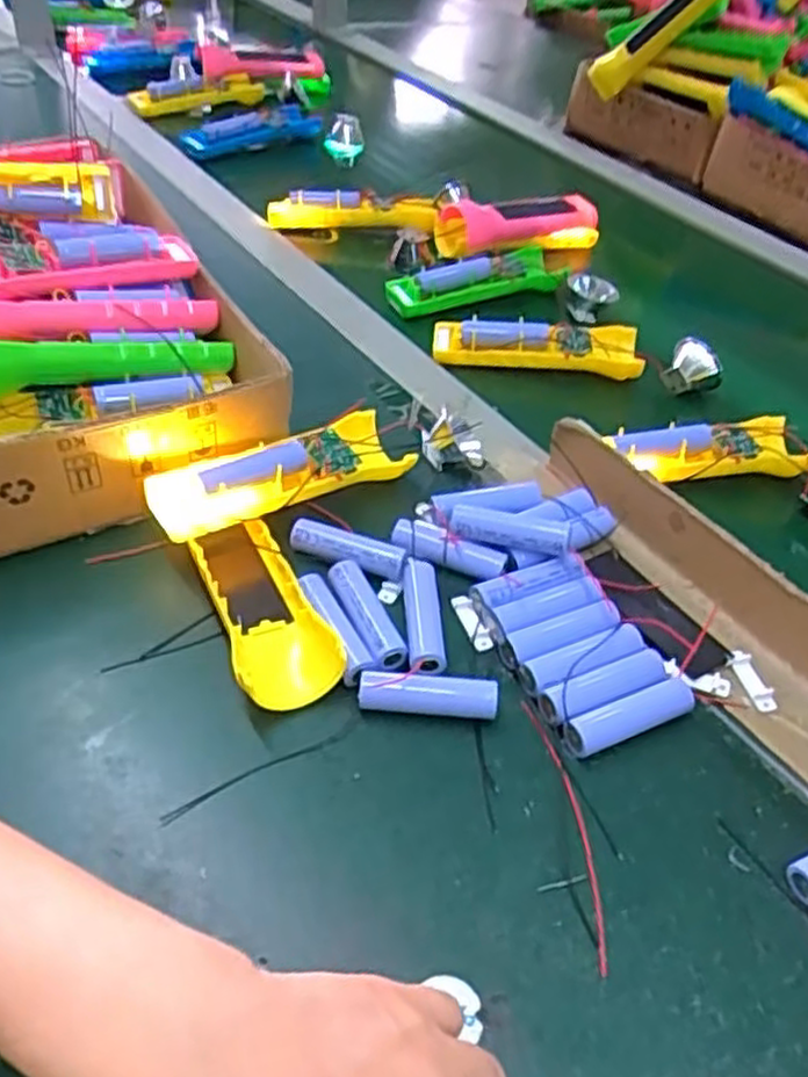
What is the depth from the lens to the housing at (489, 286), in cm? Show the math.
Edges: (386, 300), (567, 264)
Physical size across the view ≈ 15.3 cm
Apparent size = √((567 - 386)² + (300 - 264)²) = 185 px
Focal length ≈ 850 px
Distance from the camera = focal length × physical size / apparent size = 850 × 15.3 / 185 = 70.3 cm
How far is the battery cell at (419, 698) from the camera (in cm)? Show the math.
Edges: (358, 688), (498, 701)
Physical size across the view ≈ 6.7 cm
Apparent size = √((498 - 358)² + (701 - 688)²) = 141 px
Distance from the camera = focal length × physical size / apparent size = 850 × 6.7 / 141 = 40.4 cm
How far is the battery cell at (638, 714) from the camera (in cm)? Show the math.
Edges: (567, 745), (691, 690)
Physical size across the view ≈ 6.5 cm
Apparent size = √((691 - 567)² + (745 - 690)²) = 136 px
Distance from the camera = focal length × physical size / apparent size = 850 × 6.5 / 136 = 40.6 cm
